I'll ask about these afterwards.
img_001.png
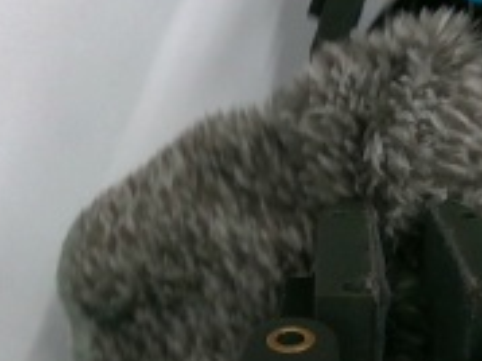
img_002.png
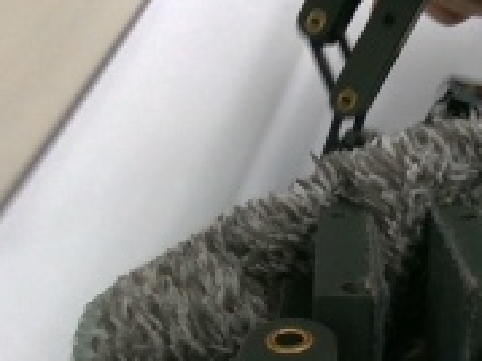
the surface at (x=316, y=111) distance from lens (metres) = 0.29
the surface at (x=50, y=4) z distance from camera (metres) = 0.25
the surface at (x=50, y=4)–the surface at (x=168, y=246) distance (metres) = 0.11
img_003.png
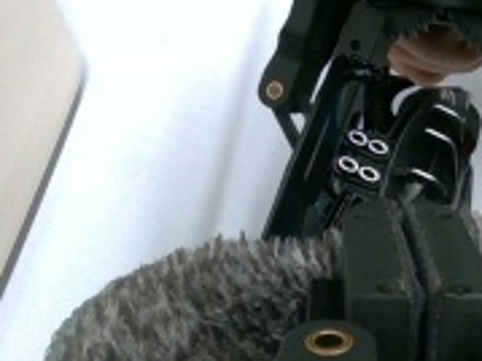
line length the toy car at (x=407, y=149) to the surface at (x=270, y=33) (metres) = 0.20
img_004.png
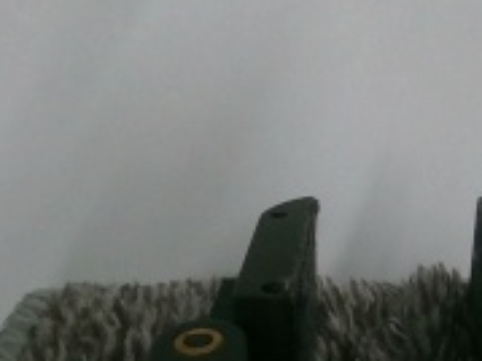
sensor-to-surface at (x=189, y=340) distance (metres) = 0.08
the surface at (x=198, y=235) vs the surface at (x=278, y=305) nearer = surface at (x=278, y=305)
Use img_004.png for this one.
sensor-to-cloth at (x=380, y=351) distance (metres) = 0.10
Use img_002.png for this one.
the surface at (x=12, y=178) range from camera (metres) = 0.26
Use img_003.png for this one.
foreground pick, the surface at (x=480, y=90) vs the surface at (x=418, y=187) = surface at (x=418, y=187)
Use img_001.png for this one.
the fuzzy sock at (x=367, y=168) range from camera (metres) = 0.10
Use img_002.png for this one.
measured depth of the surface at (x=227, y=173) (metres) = 0.27
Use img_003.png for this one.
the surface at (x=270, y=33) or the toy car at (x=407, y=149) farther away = surface at (x=270, y=33)
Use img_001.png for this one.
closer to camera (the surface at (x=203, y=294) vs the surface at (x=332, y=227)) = surface at (x=332, y=227)
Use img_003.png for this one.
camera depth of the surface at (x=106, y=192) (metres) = 0.30
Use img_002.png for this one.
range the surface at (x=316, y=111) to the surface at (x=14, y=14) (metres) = 0.13
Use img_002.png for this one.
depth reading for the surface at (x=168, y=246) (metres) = 0.25
